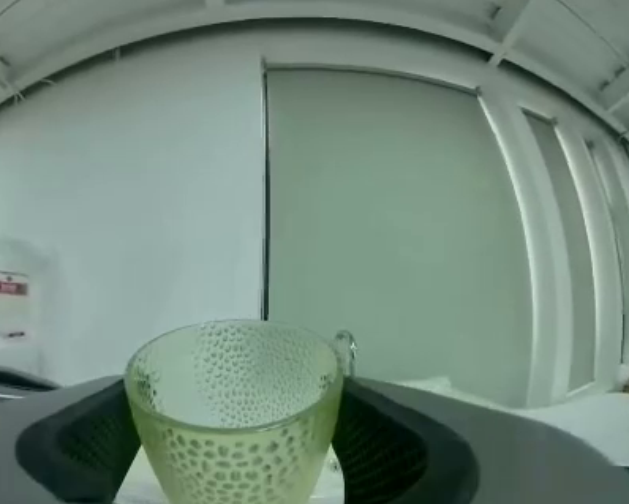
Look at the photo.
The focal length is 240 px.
Question: Of pixel [37, 114] and the cup seen at [234, 433], which is a longer way from the camera? Use a full sentence.
Answer: Between the cup seen at [234, 433] and pixel [37, 114], the one that lies farther from the camera is pixel [37, 114].

Question: Of pixel [109, 90] and pixel [201, 368], which is a longer way from the camera? Use a full sentence.
Answer: Between pixel [201, 368] and pixel [109, 90], the one that lies farther from the camera is pixel [109, 90].

Question: How far back from the lens is pixel [193, 51]? Use a full sentence.
Answer: From where the picture was taken, pixel [193, 51] is about 41.3 in away.

Question: What distance is pixel [177, 135] from the camera at? Use a full sentence.
Answer: The estimated depth of pixel [177, 135] from the camera is 35.9 in.

Question: Can you tell how far pixel [304, 223] is from the camera? Use a full sentence.
Answer: The estimated depth of pixel [304, 223] from the camera is 41.9 in.

